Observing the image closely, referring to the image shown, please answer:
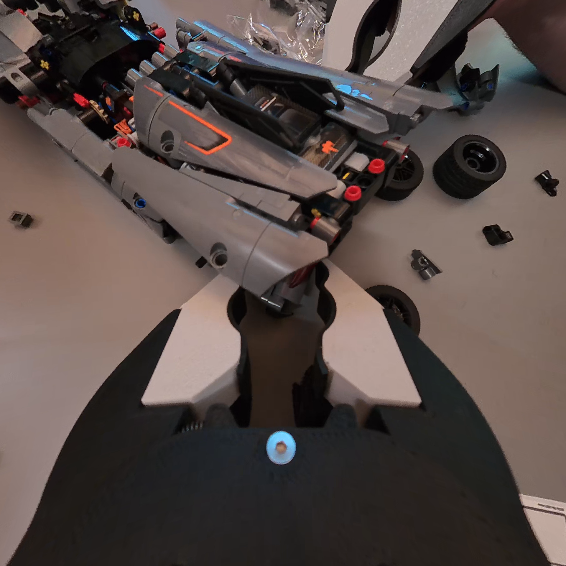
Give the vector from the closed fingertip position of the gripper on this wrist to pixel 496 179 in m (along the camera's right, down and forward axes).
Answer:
(0.156, -0.060, 0.022)

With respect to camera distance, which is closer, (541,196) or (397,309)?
(397,309)

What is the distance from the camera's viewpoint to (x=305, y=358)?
14.7 centimetres

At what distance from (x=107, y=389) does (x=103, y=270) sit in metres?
0.111

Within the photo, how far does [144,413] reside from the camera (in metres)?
0.059

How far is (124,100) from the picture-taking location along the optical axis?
12.8cm

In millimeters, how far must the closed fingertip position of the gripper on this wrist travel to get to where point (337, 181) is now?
72

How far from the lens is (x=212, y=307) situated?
0.305ft

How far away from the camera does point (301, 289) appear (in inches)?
4.30

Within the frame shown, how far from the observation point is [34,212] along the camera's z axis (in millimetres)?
152

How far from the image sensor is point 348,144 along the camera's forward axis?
9.0 cm

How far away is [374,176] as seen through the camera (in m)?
0.089

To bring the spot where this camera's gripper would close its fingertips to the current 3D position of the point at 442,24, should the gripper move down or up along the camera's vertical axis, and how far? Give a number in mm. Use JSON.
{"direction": "up", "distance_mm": 116}

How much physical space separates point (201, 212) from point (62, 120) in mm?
111

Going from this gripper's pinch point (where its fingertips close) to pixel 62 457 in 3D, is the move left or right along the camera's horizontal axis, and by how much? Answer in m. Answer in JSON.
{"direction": "left", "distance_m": 0.048}

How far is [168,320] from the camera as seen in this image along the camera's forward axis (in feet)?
0.285

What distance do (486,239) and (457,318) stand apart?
0.073 meters

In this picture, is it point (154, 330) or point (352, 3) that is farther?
point (352, 3)

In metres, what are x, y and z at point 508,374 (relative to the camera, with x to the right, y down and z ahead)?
(0.149, 0.061, 0.157)

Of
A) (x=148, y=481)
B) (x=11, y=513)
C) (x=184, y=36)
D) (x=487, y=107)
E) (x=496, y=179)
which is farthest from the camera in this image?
(x=487, y=107)

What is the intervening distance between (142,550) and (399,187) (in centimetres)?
20.4

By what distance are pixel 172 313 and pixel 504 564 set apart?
0.323 ft

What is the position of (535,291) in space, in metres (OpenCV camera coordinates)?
(0.188, 0.007, 0.177)

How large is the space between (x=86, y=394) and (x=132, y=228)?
10.1 cm

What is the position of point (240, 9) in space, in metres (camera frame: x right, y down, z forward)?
(-0.040, -0.260, 0.226)

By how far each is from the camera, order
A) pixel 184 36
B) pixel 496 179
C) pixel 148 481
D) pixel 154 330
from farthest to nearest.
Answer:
pixel 496 179 → pixel 184 36 → pixel 154 330 → pixel 148 481

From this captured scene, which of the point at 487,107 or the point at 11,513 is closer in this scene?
the point at 11,513
